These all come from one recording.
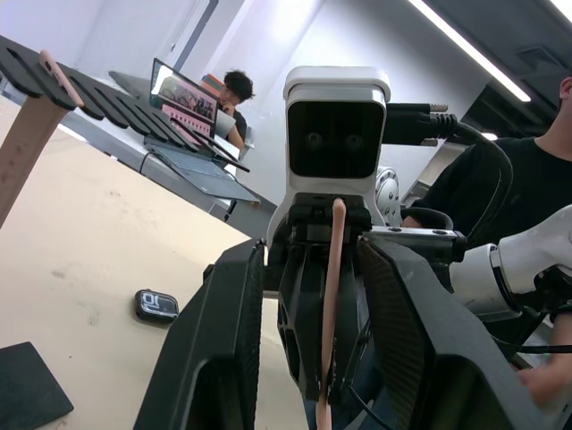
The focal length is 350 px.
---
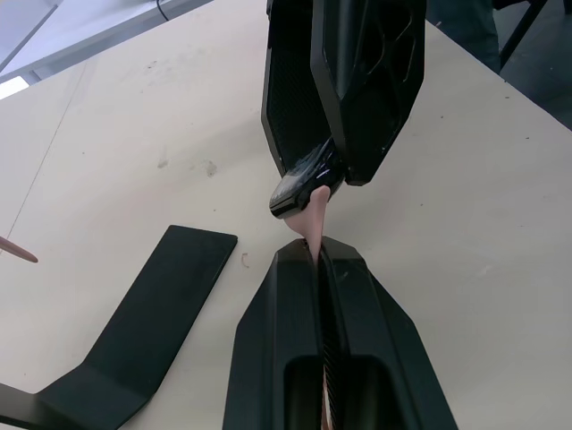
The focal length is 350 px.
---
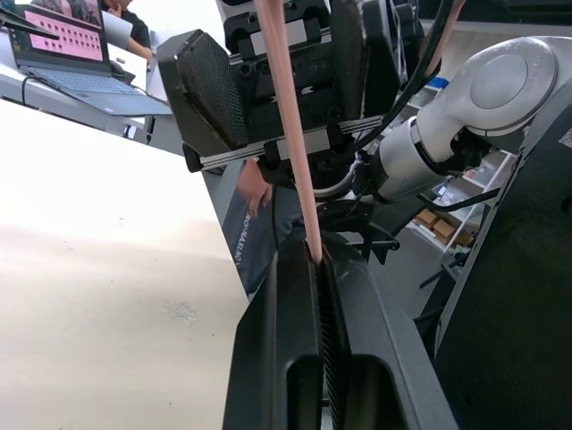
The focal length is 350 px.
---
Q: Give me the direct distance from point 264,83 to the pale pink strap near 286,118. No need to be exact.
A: 4in
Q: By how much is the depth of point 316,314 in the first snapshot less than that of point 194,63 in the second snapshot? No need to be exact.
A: 13in
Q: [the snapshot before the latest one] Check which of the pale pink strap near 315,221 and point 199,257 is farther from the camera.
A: point 199,257
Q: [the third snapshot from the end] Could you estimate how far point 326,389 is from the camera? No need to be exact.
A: 4in
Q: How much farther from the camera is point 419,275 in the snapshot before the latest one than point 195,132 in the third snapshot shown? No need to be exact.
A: 3in
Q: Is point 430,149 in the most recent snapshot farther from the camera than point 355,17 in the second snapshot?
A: yes
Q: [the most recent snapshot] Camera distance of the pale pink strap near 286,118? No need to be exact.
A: 3in
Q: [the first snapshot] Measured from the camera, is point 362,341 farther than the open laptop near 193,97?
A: no
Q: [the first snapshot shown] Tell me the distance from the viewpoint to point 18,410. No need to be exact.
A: 7in
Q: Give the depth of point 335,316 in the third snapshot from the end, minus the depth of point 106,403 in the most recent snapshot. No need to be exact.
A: -4in
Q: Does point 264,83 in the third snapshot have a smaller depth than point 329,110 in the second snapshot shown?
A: no
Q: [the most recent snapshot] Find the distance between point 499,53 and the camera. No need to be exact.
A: 9in
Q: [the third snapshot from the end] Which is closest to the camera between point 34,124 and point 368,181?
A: point 34,124
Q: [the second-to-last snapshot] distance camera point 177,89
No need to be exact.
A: 15in
